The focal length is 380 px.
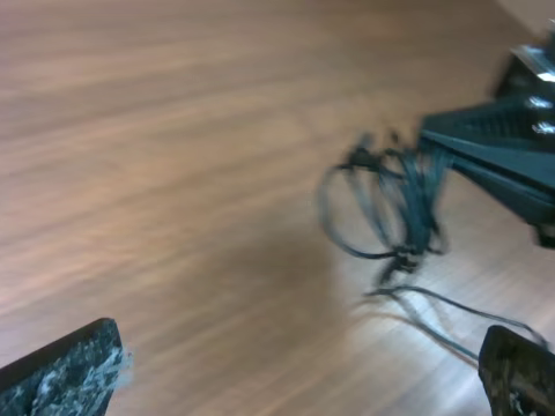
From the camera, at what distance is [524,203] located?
0.191m

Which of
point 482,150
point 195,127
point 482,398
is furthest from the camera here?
point 195,127

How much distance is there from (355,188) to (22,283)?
0.300m

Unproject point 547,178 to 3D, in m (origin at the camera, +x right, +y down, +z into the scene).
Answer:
(0.134, -0.015, 0.175)

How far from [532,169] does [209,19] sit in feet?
1.477

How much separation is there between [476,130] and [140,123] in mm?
313

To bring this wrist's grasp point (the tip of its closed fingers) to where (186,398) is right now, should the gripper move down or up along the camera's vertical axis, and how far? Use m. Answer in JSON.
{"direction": "down", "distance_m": 0.101}

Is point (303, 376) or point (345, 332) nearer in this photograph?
point (303, 376)

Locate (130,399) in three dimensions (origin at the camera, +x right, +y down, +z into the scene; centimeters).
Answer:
(-10.1, 13.2, 26.4)

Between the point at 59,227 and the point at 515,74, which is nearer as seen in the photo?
the point at 515,74

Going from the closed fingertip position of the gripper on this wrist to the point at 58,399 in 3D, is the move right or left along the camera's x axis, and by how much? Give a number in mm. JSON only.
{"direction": "left", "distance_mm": 49}

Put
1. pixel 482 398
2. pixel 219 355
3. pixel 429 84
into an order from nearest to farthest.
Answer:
pixel 219 355, pixel 482 398, pixel 429 84

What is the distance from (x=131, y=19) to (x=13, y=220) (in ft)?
0.937

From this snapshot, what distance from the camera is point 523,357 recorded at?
2.93 inches

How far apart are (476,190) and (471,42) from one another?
1.105 ft

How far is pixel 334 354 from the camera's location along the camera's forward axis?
0.305 m

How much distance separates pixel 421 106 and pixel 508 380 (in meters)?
0.477

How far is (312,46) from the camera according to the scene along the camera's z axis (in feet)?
1.688

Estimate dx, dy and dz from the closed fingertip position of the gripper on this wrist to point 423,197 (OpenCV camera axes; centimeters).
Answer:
(7.6, -4.0, 11.1)

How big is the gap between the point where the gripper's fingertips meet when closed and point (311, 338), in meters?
0.227

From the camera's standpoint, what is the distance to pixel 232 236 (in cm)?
34.3

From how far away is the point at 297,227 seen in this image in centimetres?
36.1

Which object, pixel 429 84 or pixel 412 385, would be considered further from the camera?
pixel 429 84

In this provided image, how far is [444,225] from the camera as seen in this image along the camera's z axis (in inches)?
15.69

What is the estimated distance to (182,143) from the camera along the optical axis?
0.384m

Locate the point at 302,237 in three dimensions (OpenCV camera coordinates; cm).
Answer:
(2.4, 2.8, 35.6)

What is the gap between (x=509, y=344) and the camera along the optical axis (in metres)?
0.080
